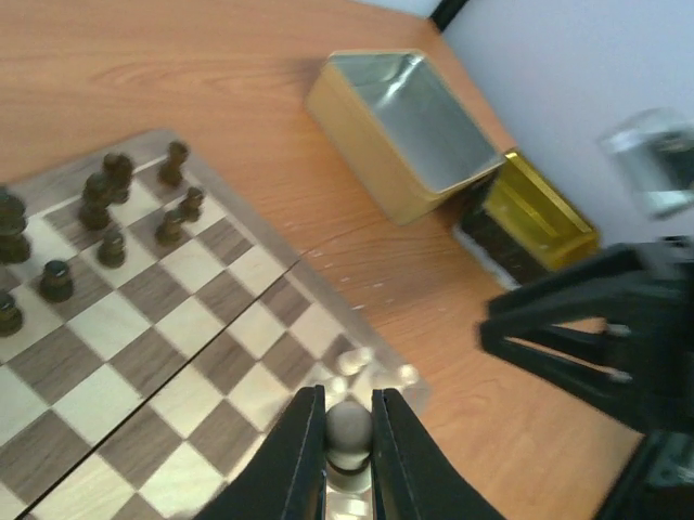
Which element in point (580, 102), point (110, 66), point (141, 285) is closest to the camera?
point (141, 285)

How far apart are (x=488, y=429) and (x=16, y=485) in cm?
33.1

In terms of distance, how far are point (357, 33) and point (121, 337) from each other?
53.5 cm

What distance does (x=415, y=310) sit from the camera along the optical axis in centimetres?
39.4

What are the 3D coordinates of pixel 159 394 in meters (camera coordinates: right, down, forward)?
(-0.098, 0.072, 0.226)

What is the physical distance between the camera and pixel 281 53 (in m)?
0.479

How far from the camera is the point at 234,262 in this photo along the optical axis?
28.9 centimetres

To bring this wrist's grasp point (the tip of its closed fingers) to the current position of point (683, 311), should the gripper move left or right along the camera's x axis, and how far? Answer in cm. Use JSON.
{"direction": "right", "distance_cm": 12.7}

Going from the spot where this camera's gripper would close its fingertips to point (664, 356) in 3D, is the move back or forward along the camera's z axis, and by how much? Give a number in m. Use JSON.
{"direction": "forward", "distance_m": 0.068}

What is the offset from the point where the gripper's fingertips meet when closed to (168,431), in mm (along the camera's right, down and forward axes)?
(-93, 54, 125)

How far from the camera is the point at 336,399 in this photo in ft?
0.918

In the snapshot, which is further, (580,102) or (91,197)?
(580,102)

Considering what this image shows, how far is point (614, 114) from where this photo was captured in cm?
63.8

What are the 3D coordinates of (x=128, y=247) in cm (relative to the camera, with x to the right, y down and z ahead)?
(-13.1, -0.8, 25.6)

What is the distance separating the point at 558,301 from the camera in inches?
7.44

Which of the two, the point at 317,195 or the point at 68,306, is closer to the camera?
the point at 68,306

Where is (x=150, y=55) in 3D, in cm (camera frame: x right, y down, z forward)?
(-17.2, -18.3, 37.5)

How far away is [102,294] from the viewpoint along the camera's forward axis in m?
0.236

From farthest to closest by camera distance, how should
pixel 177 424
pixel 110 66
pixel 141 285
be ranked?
pixel 110 66
pixel 141 285
pixel 177 424

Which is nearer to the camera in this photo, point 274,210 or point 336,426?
point 336,426

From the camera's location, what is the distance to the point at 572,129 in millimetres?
685

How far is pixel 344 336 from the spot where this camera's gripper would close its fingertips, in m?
0.213

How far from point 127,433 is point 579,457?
410 mm

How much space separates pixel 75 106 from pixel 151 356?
0.207m

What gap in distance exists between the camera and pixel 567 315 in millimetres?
186

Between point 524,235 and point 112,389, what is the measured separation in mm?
511

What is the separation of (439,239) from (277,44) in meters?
0.290
